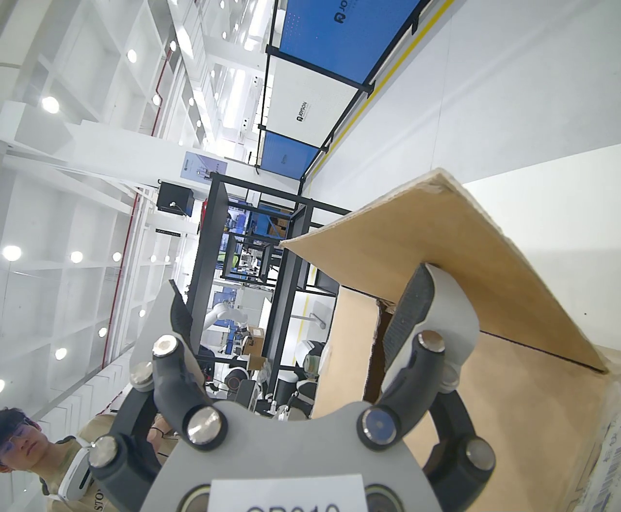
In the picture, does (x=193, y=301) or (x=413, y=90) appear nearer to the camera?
(x=193, y=301)

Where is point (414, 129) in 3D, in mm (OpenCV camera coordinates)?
(795, -906, 1641)

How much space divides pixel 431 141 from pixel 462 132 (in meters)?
0.24

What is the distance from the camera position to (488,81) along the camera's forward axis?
1075mm

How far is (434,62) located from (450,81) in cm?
33.3

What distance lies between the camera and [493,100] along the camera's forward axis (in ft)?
3.40

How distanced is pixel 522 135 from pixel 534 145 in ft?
0.27

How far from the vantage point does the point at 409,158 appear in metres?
1.62

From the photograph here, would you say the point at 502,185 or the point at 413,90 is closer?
the point at 502,185

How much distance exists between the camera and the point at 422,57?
1.68 m

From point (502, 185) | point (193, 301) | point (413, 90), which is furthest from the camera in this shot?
point (413, 90)

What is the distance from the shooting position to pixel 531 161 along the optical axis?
82.9 cm

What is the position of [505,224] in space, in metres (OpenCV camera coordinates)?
(0.264, -0.040, 0.294)

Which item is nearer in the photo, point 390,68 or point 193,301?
point 193,301

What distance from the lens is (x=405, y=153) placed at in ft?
5.53

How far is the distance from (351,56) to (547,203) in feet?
9.19

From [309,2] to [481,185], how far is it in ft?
8.09

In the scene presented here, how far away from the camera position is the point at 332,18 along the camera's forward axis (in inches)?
74.52

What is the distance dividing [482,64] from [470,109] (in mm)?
257

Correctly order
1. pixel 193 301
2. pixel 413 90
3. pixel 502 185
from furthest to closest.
pixel 413 90 → pixel 193 301 → pixel 502 185

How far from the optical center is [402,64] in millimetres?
1973

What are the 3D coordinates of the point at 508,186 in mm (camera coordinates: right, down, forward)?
(276, -93, 300)

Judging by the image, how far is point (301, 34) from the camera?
2.08 m
